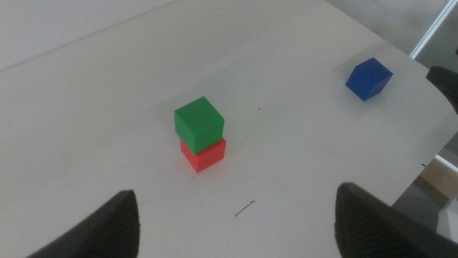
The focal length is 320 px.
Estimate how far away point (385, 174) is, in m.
0.535
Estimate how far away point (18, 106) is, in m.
0.561
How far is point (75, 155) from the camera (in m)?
0.515
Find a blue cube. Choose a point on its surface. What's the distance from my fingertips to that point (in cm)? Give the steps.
Where the fingertips would meet: pixel (239, 213), depth ~ 11.9 cm
Blue cube: pixel (368, 77), depth ~ 59.7 cm
Forward = object depth - fingertip depth = 59.7 - 11.9 = 47.8 cm
Right of the fingertips ~ 25.3 cm
Down from the fingertips ~ -12.5 cm
Distance = sqrt(forward**2 + right**2 + down**2) = sqrt(47.8**2 + 25.3**2 + (-12.5)**2) = 55.5 cm
